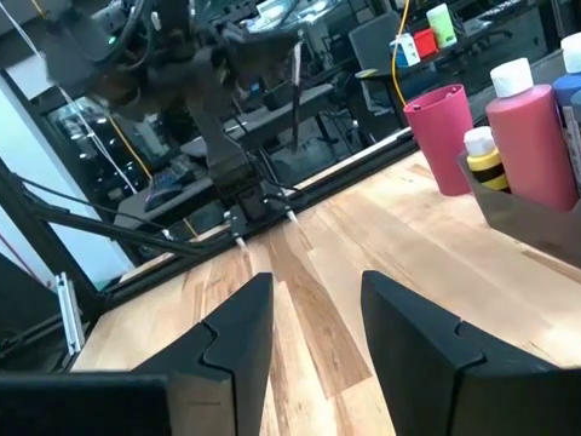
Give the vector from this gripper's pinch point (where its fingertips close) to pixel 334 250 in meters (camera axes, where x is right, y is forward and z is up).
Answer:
(0.052, 0.446, -0.026)

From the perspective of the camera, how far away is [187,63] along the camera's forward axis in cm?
39.9

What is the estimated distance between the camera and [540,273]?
34.2cm

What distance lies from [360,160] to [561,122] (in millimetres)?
516

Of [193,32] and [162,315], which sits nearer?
[193,32]

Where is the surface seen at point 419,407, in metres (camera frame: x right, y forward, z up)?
(0.023, 0.071, -0.035)

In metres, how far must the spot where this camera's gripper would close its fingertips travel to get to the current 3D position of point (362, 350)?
0.272

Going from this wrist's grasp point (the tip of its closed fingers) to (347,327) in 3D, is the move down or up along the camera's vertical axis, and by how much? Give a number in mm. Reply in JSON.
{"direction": "down", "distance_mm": 91}

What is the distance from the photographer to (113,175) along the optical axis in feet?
12.259

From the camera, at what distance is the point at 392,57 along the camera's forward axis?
8.260 ft

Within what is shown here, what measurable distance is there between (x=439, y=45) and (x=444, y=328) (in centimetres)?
271.6

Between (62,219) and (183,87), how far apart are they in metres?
0.437

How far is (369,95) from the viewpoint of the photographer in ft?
11.371

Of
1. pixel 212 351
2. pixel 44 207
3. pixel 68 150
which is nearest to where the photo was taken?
pixel 212 351

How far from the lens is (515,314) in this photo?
314mm

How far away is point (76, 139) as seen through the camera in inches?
142.47

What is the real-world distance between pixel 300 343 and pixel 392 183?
37.0cm

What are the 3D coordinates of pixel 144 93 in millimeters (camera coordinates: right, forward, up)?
(-151, 404, 128)

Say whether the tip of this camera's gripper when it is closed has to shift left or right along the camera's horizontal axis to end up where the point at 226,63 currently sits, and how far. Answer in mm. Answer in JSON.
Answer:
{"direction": "left", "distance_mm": 76}

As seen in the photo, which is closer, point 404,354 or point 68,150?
point 404,354

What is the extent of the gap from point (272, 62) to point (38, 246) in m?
0.565

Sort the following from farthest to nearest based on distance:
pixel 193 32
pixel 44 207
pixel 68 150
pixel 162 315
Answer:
pixel 68 150, pixel 44 207, pixel 162 315, pixel 193 32

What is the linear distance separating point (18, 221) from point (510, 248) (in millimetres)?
754

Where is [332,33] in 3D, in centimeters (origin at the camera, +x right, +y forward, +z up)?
(39.9, 376.2, 176.9)

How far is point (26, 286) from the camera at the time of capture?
319.0cm

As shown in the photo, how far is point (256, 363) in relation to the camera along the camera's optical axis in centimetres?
7.4

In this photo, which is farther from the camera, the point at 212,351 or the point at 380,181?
the point at 380,181
